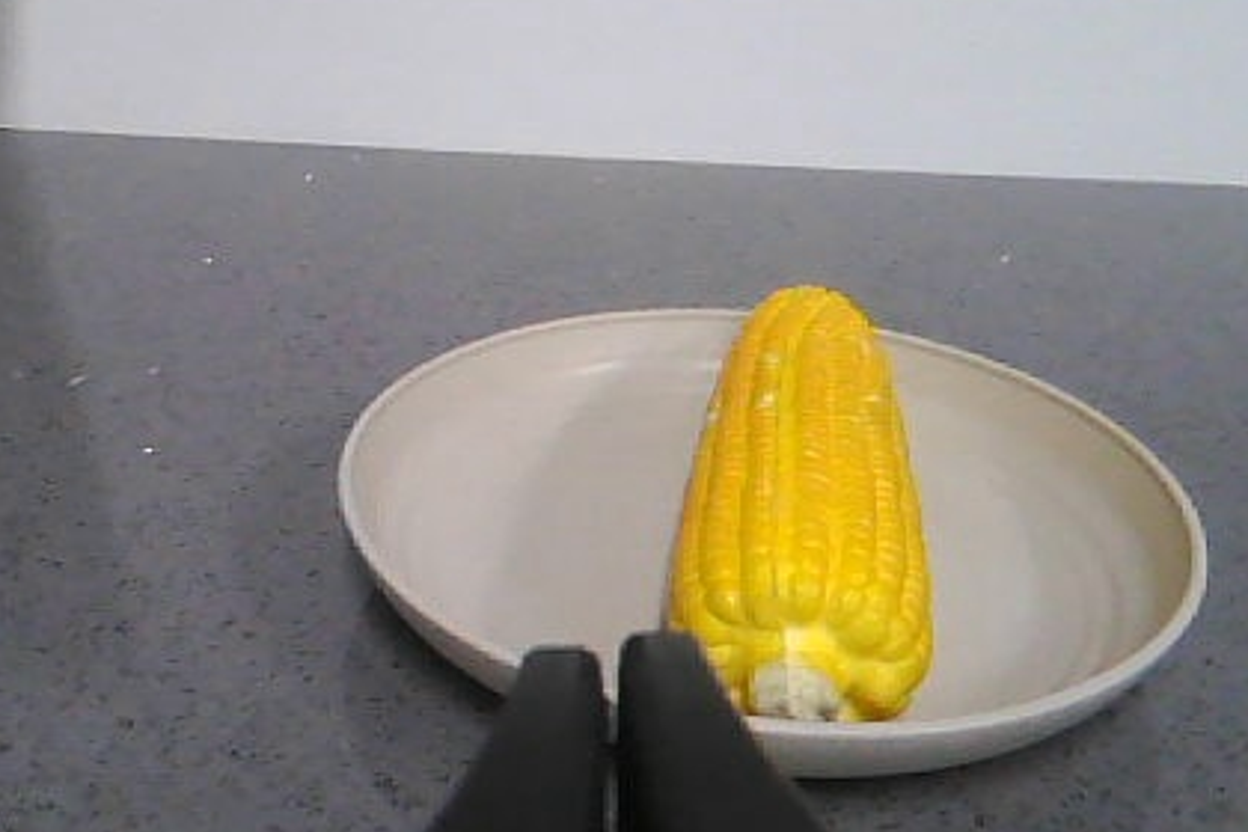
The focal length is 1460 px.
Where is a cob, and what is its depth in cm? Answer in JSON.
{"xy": [797, 577], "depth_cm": 26.3}
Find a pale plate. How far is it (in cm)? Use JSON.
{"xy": [512, 473], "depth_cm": 36.7}
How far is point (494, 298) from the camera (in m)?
0.50
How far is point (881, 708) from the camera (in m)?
0.26
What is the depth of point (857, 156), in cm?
65.4
